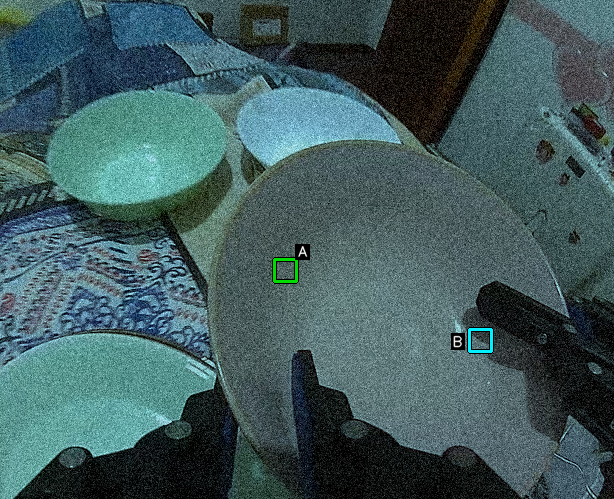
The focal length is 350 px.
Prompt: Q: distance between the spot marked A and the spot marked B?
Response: About 104 millimeters, straight-line.

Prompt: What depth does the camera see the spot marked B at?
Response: Depth: 157 millimeters.

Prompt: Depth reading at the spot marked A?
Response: 139 millimeters.

